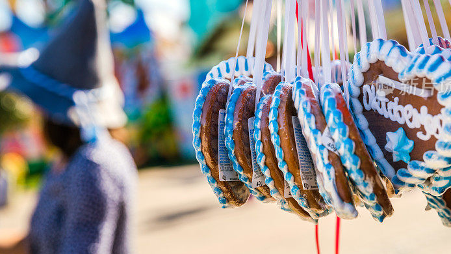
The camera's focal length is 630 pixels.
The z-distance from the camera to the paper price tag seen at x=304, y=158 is 44.0 cm.
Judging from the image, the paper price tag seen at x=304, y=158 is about 5.2 cm long.
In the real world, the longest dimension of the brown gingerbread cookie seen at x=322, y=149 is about 9.8 cm.
